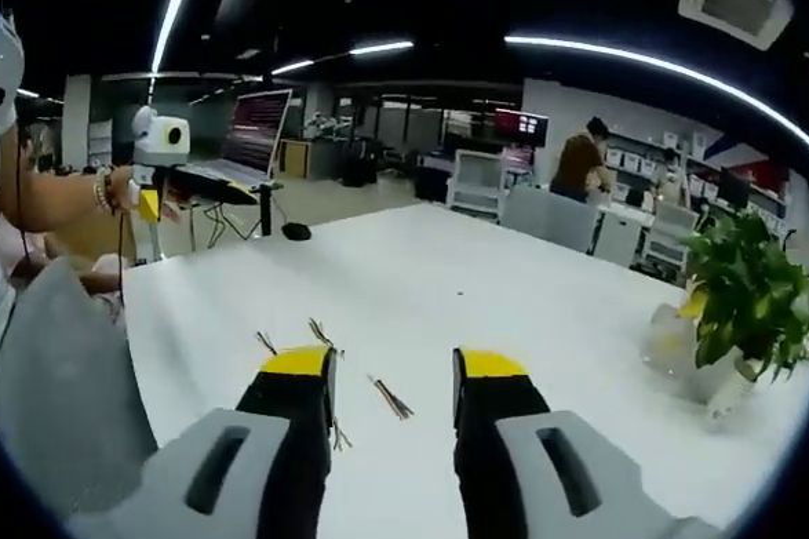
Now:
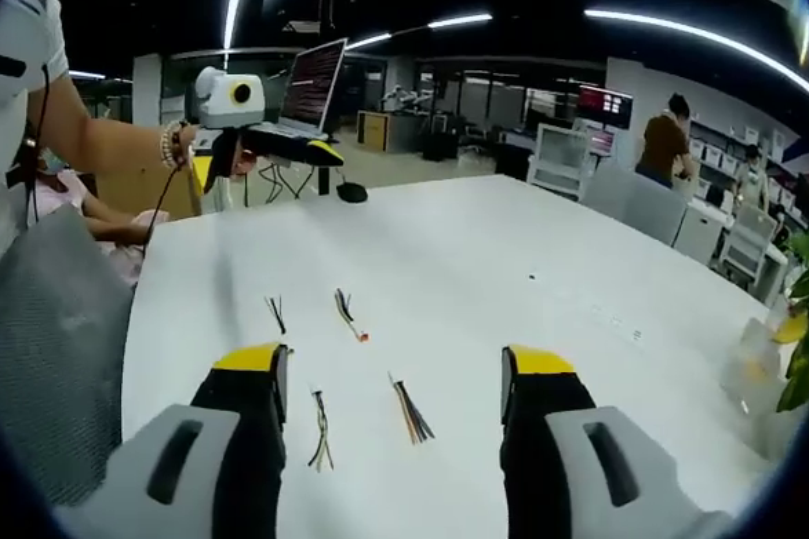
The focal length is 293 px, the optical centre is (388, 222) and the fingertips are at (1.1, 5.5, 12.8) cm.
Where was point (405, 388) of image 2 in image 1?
[384, 384]
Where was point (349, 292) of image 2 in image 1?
[320, 320]
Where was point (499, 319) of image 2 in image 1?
[446, 329]
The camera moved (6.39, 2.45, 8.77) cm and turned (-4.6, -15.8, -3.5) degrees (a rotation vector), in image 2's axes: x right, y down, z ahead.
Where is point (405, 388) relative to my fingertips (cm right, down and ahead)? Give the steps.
Match in image 1: (384, 384)
Lens distortion: large, but it mostly cancels out here
With the camera's turn undone = (384, 384) rotated by (4.6, 15.8, 3.5) degrees = (456, 361)
Shift in x = 456 - 405 = 51 px
Pixels from centre = 456 - 388 = 68 px
Depth = (focal length × move right - pixels from centre × move ahead) / shift = (293 × 6.39 - 68 × 8.77) / 51 = (1872.27 - 596.36) / 51 = 1275.91 / 51 = 25.0 cm
Right of the camera ≈ 1.7 cm
Down from the camera ≈ 16.0 cm
Offset = (right, down, depth) - fingertips = (1.7, 16.0, 25.0) - (1.1, 5.5, 12.8) = (0.6, 10.5, 12.2) cm
Between the fingers? no
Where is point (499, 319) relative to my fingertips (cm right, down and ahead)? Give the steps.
Match in image 1: (446, 329)
Lens distortion: too large to triangulate
Depth ≈ 34.9 cm
Right of the camera ≈ 14.6 cm
Down from the camera ≈ 12.7 cm
Offset = (right, down, depth) - fingertips = (14.6, 12.7, 34.9) - (1.1, 5.5, 12.8) = (13.5, 7.2, 22.1) cm
Between the fingers? no
